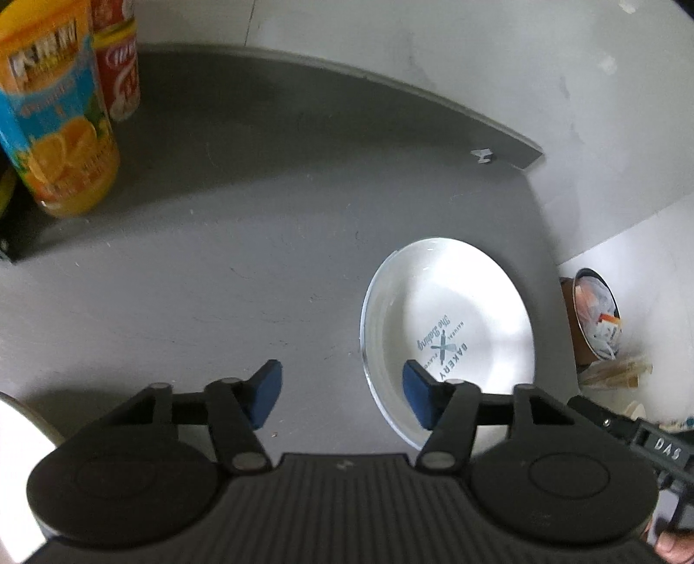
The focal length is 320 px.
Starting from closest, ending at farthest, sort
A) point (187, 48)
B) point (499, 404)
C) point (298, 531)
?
point (298, 531)
point (499, 404)
point (187, 48)

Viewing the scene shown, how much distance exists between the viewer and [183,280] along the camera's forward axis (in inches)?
8.13

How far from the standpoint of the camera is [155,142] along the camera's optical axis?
0.747ft

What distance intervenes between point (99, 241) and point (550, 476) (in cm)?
27.4

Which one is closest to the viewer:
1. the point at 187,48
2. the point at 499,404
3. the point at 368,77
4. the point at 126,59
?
the point at 499,404

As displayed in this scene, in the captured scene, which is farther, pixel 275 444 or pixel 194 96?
pixel 194 96

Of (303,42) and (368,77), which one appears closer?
(303,42)

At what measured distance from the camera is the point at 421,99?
30.6cm

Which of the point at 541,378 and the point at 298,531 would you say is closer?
the point at 298,531

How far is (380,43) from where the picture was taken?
25.0 centimetres

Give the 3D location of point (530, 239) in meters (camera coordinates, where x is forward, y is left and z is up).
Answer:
(0.366, -0.236, 0.066)

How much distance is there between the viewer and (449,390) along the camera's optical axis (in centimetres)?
10.1

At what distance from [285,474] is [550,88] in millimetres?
450

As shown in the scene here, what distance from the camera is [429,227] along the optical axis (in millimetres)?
302

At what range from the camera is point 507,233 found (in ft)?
1.147

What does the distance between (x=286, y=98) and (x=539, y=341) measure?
37.5 cm

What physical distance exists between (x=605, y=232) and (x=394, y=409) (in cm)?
84.1

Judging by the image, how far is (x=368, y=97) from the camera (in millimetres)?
301

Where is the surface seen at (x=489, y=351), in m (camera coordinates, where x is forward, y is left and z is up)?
(0.271, -0.131, -0.055)

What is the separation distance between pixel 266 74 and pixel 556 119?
37.5cm

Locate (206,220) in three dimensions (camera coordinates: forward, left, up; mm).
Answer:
(226, 105, 53)

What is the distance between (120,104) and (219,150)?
4.44 inches

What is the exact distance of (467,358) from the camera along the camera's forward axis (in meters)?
0.262
